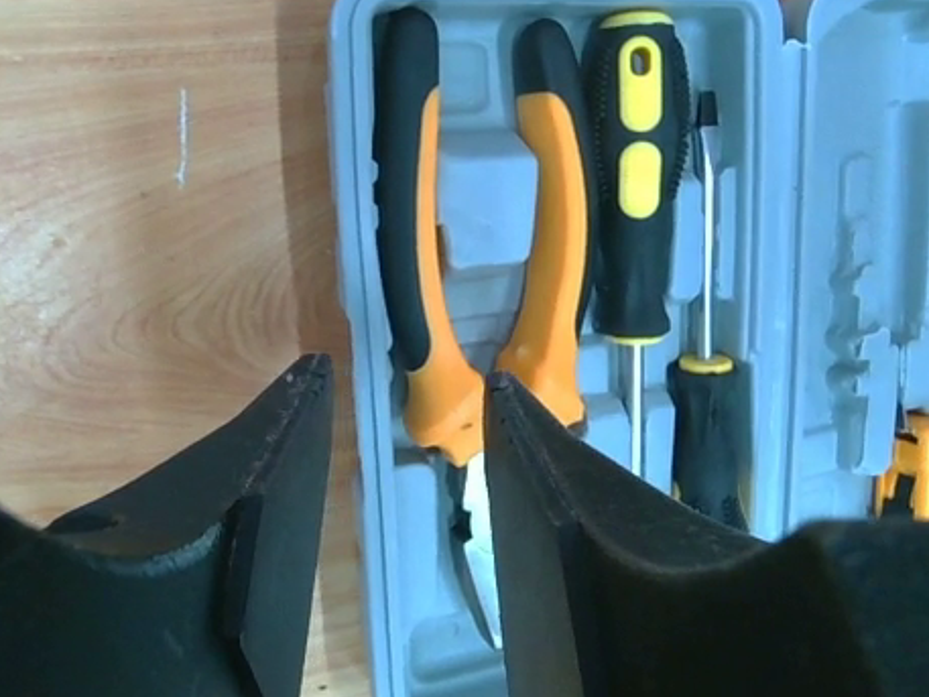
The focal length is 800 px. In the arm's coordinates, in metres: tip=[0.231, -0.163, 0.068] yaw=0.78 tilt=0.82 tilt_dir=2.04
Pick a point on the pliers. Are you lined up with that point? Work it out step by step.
Pliers: pixel (444, 389)
Where the gripper would land, going straight down: (355, 348)
Offset right in the picture ≈ 0.021 m
Offset up in the picture ≈ -0.010 m
Picture right, in the arm's axes = (cos(yaw), sin(yaw)) = (cos(0.78), sin(0.78)) = (0.711, 0.703)
Picture up, in the arm's axes = (-sin(yaw), cos(yaw)) = (-0.703, 0.711)
Move = offset right * picture right + offset up * picture up = 0.021 * (0.711, 0.703) + (-0.010) * (-0.703, 0.711) = (0.022, 0.008) m
New position = tip + move = (0.231, -0.163) + (0.022, 0.008) = (0.253, -0.155) m
Length of the move = sqrt(0.022^2 + 0.008^2) = 0.023 m
Lined up (within 0.02 m)? 0.023 >= 0.02, so no
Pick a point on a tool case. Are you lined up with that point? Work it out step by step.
Tool case: pixel (881, 104)
Where the gripper would land, going straight down: (355, 348)
Offset right in the picture ≈ 0.167 m
Offset up in the picture ≈ 0.067 m
Picture right, in the arm's axes = (cos(yaw), sin(yaw)) = (cos(0.78), sin(0.78)) = (0.711, 0.703)
Picture up, in the arm's axes = (-sin(yaw), cos(yaw)) = (-0.703, 0.711)
Move = offset right * picture right + offset up * picture up = 0.167 * (0.711, 0.703) + 0.067 * (-0.703, 0.711) = (0.072, 0.165) m
New position = tip + move = (0.231, -0.163) + (0.072, 0.165) = (0.303, 0.002) m
Length of the move = sqrt(0.072^2 + 0.165^2) = 0.180 m
Lined up (within 0.02 m)? 0.180 >= 0.02, so no
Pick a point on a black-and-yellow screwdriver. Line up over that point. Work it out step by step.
Black-and-yellow screwdriver: pixel (637, 84)
Where the gripper would land, going straight down: (355, 348)
Offset right in the picture ≈ 0.067 m
Offset up in the picture ≈ 0.063 m
Picture right, in the arm's axes = (cos(yaw), sin(yaw)) = (cos(0.78), sin(0.78)) = (0.711, 0.703)
Picture up, in the arm's axes = (-sin(yaw), cos(yaw)) = (-0.703, 0.711)
Move = offset right * picture right + offset up * picture up = 0.067 * (0.711, 0.703) + 0.063 * (-0.703, 0.711) = (0.003, 0.092) m
New position = tip + move = (0.231, -0.163) + (0.003, 0.092) = (0.234, -0.071) m
Length of the move = sqrt(0.003^2 + 0.092^2) = 0.092 m
Lined up before moving (within 0.02 m)? 0.092 >= 0.02, so no
